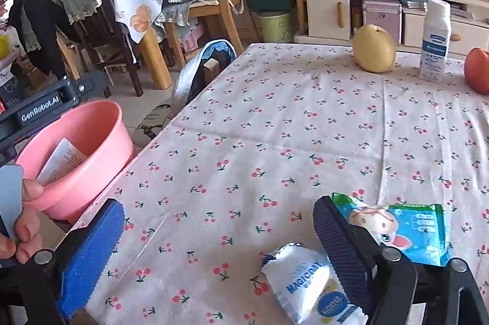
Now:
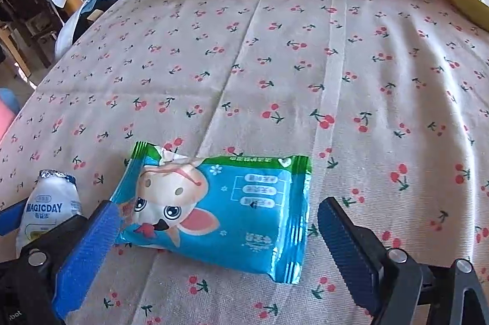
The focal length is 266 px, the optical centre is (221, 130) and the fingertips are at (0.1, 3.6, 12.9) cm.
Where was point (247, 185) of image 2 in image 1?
[418, 220]
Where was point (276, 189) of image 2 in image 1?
[434, 222]
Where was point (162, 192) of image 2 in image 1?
[375, 226]
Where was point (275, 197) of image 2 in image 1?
[434, 226]
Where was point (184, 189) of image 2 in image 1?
[386, 224]
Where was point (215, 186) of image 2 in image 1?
[401, 221]
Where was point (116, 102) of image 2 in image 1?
[291, 155]
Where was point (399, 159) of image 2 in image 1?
[485, 206]
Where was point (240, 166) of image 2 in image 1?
[411, 210]
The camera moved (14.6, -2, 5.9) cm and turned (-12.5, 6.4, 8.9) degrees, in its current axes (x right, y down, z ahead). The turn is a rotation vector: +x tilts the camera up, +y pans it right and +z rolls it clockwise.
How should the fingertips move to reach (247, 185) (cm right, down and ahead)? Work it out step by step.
Match in image 1: (418, 220)
Lens distortion: too large to triangulate
Depth ≈ 14.0 cm
Right of the camera = (x - centre x) × depth / focal length = (247 - 221) × 14.0 / 266 = 1.4 cm
Down from the camera = (y - centre y) × depth / focal length = (185 - 130) × 14.0 / 266 = 2.9 cm
Offset = (right, down, depth) - fingertips = (1.4, 2.9, 14.0) - (0.1, 3.6, 12.9) = (1.3, -0.7, 1.1) cm
Is that point where the fingertips would close? maybe
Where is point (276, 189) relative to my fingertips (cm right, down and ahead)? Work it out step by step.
Match in image 1: (434, 222)
Lens distortion: too large to triangulate
Depth ≈ 13.7 cm
Right of the camera = (x - centre x) × depth / focal length = (276 - 221) × 13.7 / 266 = 2.8 cm
Down from the camera = (y - centre y) × depth / focal length = (189 - 130) × 13.7 / 266 = 3.0 cm
Offset = (right, down, depth) - fingertips = (2.8, 3.0, 13.7) - (0.1, 3.6, 12.9) = (2.7, -0.6, 0.8) cm
Is that point where the fingertips would close? maybe
